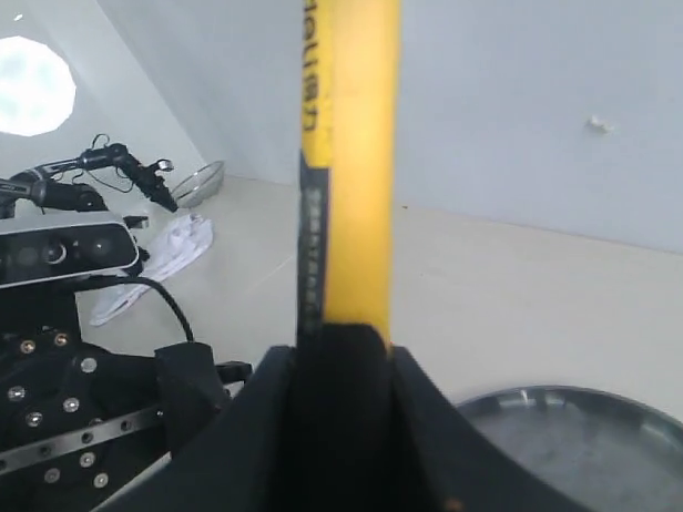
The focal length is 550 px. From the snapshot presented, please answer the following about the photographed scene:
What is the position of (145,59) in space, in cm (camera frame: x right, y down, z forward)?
(-58.2, -58.6, 160.8)

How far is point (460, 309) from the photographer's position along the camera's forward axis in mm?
555

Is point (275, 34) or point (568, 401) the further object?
point (275, 34)

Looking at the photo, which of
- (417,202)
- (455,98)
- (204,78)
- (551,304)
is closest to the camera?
(551,304)

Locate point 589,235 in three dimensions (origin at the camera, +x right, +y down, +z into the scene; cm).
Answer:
(24.5, -2.1, 54.7)

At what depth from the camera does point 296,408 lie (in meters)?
0.089

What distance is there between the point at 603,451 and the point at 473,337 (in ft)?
0.571

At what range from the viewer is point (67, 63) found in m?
1.595

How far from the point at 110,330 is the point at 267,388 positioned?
3.660ft

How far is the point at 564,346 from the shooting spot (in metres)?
0.447

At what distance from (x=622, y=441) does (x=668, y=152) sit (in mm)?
216

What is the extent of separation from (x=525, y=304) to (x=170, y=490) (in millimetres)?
490

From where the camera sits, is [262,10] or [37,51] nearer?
[262,10]

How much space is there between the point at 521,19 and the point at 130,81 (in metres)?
1.528

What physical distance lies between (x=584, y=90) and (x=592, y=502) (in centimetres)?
30.1

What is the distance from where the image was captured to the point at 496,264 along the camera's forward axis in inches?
23.28

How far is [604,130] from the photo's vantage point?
1.470 feet

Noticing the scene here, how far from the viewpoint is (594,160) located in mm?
478

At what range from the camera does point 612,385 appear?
396 mm

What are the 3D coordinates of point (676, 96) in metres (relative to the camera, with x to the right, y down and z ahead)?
(0.230, -0.109, 0.377)

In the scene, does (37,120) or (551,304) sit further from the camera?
(37,120)

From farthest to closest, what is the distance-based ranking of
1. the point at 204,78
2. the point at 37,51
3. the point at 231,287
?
the point at 37,51
the point at 204,78
the point at 231,287

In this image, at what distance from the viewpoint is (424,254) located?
0.688 meters
